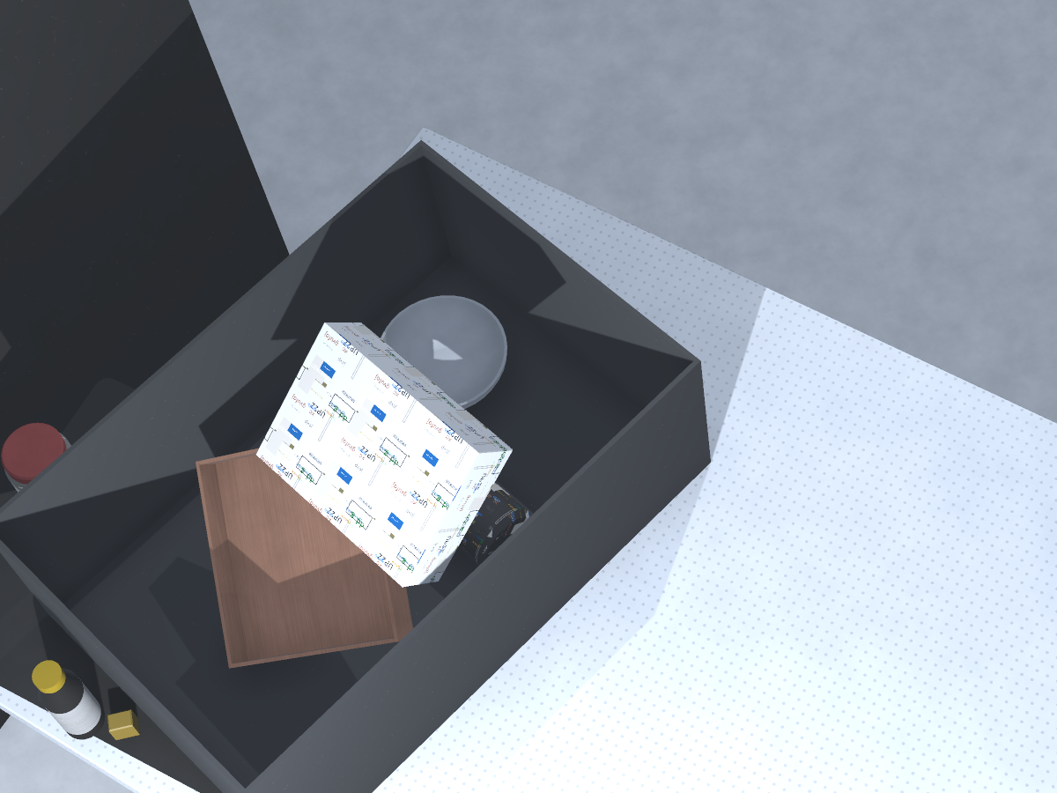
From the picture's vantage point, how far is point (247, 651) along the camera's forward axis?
2.29 meters

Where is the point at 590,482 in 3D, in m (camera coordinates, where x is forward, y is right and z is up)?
(2.141, 0.060, -0.083)

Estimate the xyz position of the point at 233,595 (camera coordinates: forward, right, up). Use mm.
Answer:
(2293, -304, -205)

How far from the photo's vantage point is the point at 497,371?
2.40 m

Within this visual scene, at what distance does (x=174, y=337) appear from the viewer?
3042 millimetres

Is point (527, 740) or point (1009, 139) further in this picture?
point (1009, 139)

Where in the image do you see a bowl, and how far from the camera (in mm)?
(451, 344), 2446 mm

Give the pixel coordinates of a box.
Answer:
(382, 453)

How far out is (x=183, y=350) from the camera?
7.322 ft

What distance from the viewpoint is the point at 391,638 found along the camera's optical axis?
7.157 feet

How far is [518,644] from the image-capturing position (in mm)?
2263

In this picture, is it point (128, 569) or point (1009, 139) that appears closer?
point (128, 569)

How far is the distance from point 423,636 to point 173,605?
1.257 feet

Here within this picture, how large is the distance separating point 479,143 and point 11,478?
1.37 metres

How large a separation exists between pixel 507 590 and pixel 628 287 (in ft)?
1.50

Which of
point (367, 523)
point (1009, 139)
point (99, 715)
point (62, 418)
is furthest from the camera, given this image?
point (1009, 139)

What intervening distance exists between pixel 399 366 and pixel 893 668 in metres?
0.58

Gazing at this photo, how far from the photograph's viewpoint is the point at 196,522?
2.38 m

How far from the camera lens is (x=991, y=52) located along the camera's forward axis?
11.318ft
